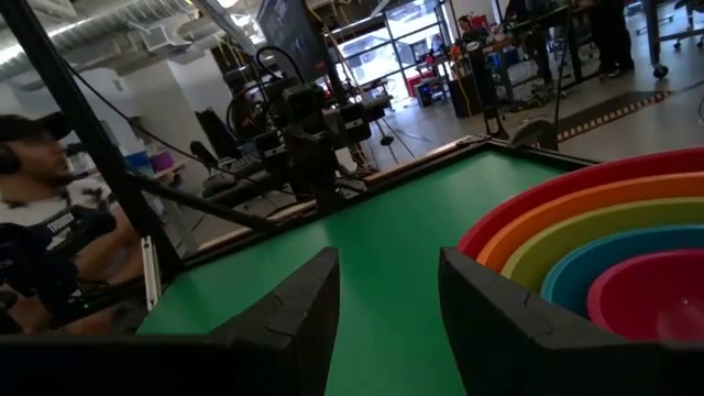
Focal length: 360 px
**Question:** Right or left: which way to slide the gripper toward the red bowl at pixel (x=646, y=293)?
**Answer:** Right.

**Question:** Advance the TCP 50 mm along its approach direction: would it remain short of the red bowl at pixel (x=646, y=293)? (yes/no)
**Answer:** Yes.

